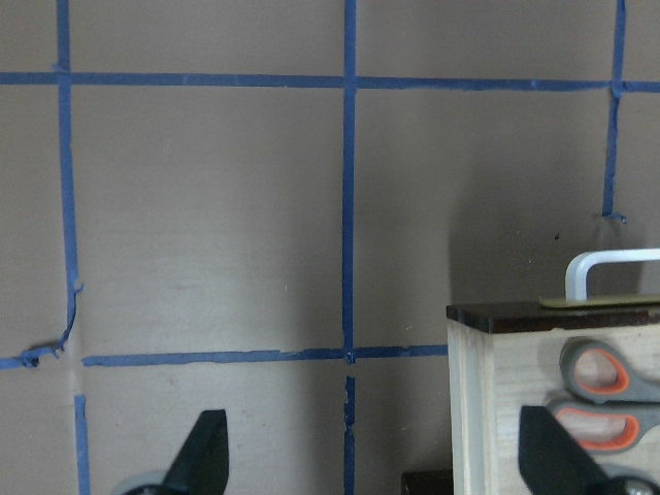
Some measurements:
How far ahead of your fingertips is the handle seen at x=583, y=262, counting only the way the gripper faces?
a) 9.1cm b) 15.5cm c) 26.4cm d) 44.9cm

b) 15.5cm

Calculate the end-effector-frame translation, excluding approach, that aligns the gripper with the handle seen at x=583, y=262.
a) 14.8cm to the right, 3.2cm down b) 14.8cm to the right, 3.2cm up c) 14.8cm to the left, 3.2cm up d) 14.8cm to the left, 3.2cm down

b) 14.8cm to the right, 3.2cm up

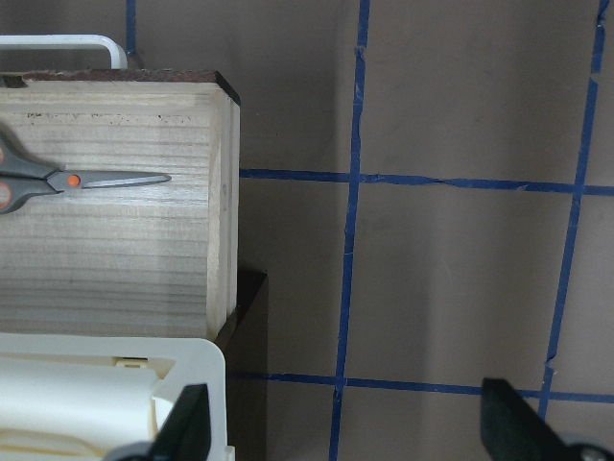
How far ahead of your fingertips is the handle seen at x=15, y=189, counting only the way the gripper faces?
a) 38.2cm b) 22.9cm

b) 22.9cm

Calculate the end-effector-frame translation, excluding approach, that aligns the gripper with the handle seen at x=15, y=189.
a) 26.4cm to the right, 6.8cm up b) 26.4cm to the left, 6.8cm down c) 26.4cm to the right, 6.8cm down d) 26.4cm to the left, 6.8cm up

d) 26.4cm to the left, 6.8cm up

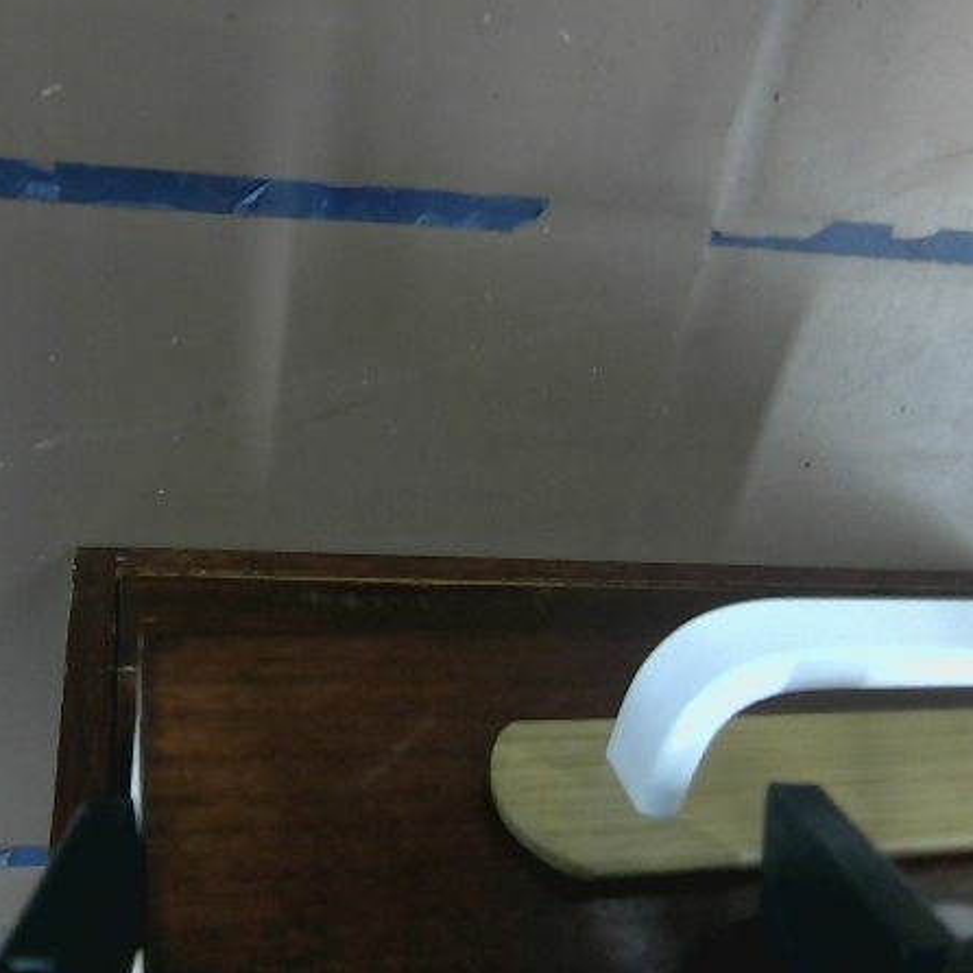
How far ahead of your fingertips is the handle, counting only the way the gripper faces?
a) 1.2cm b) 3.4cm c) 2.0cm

b) 3.4cm

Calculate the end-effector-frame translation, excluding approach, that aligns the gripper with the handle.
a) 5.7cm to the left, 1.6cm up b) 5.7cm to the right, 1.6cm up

b) 5.7cm to the right, 1.6cm up

